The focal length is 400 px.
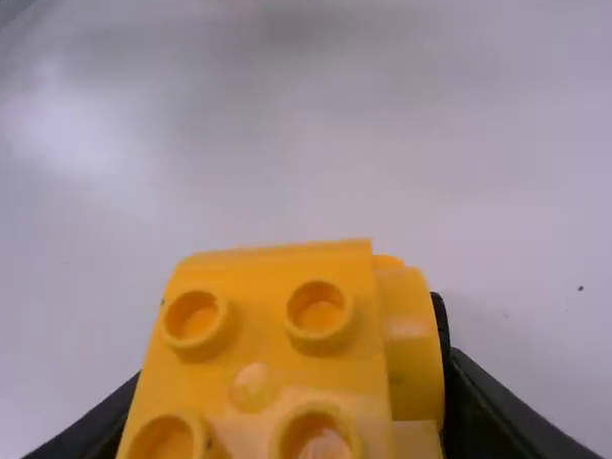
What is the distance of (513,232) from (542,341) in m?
0.037

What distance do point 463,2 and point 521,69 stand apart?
0.260 feet

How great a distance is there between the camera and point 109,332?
0.421 ft

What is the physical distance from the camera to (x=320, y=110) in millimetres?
186

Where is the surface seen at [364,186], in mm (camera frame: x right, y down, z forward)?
(22, -16, 150)

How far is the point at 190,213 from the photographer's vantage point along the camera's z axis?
0.157 metres

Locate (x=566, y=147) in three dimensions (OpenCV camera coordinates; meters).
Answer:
(0.096, -0.030, 0.145)

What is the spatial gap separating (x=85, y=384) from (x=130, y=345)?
0.016 metres

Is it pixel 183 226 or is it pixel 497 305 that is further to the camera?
pixel 183 226

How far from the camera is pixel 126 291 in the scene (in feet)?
0.452

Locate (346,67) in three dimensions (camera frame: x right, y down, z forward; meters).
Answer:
(0.021, -0.084, 0.207)

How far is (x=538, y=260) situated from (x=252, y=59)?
185mm

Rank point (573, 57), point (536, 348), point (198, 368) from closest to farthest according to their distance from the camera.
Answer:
point (198, 368) < point (536, 348) < point (573, 57)

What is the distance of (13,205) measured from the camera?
180mm

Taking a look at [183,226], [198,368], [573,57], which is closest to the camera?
[198,368]

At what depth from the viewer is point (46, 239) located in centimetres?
16.2

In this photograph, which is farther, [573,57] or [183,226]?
[573,57]

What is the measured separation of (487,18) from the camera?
216mm

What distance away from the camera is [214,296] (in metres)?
0.066

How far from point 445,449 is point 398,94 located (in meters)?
0.149

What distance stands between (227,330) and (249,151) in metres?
0.124

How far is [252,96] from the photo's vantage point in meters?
0.205

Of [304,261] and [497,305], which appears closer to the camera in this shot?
[304,261]
